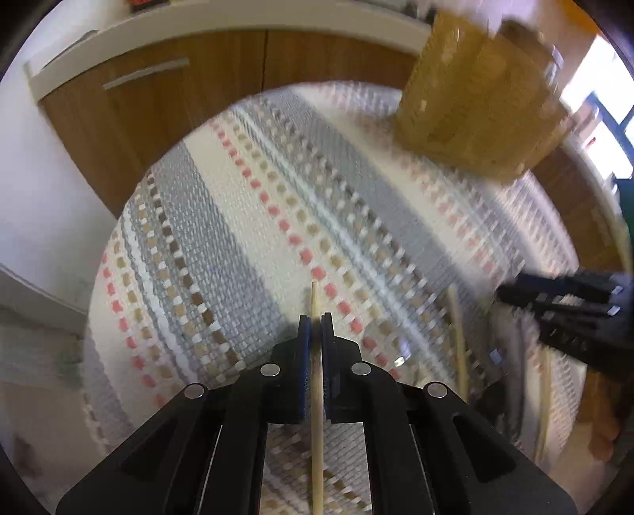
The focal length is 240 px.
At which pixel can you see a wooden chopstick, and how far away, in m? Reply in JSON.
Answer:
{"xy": [316, 400], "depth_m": 0.120}

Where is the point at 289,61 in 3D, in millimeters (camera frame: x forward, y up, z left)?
(262, 291, 40)

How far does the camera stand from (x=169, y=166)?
0.531ft

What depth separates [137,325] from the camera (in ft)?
0.390

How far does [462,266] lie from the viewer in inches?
6.87

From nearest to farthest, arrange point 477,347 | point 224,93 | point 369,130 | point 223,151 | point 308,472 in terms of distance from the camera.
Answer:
1. point 308,472
2. point 477,347
3. point 223,151
4. point 369,130
5. point 224,93

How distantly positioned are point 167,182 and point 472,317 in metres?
0.262

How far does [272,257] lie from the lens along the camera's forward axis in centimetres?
15.1

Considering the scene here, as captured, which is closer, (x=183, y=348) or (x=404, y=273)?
(x=183, y=348)

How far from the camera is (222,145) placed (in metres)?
0.177

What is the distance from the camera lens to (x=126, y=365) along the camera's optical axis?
0.108 metres

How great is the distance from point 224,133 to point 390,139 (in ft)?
0.519

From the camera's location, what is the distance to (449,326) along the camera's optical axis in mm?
154

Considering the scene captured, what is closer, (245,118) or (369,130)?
(245,118)

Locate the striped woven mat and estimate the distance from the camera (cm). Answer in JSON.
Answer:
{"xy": [246, 222], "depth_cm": 15.6}

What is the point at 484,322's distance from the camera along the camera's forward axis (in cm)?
16.0

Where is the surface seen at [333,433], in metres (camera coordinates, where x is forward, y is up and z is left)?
(0.118, -0.101, -0.010)

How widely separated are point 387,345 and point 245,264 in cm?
10.2

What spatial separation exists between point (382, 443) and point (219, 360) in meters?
0.105
